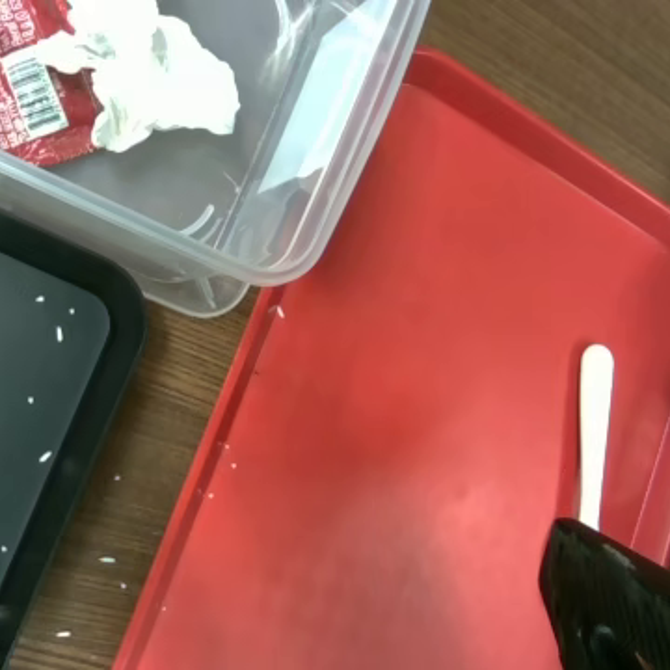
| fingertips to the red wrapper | left: 9 cm, then up: 5 cm, then forward: 19 cm |
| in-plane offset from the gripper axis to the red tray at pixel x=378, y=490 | right: 6 cm, then down: 14 cm |
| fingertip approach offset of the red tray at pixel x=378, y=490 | 17 cm |
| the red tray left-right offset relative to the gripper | right: 6 cm |
